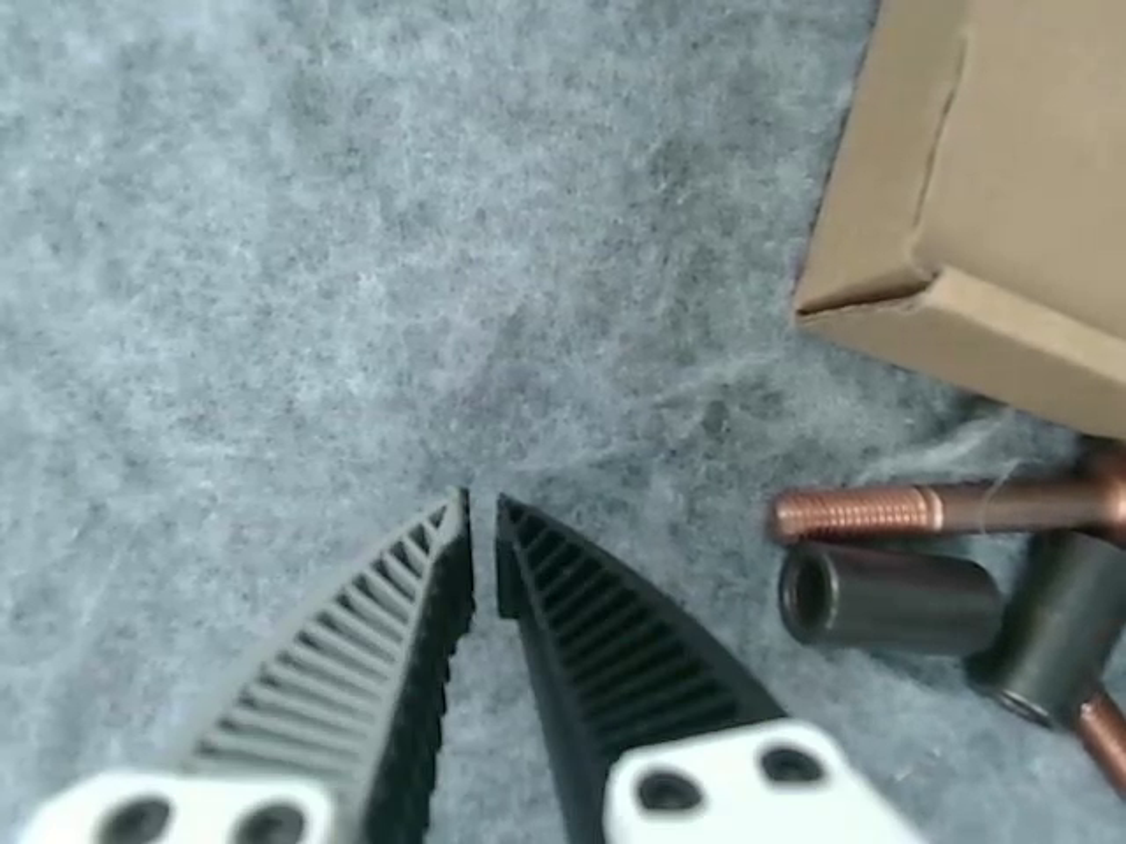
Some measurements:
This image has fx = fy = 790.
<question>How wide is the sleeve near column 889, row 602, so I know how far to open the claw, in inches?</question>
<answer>0.7</answer>
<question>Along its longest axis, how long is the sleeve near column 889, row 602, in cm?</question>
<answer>3.7</answer>
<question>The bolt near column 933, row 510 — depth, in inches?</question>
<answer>5.6</answer>
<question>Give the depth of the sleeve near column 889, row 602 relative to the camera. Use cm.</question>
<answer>13.4</answer>
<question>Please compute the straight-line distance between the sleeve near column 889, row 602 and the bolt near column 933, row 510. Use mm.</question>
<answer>21</answer>
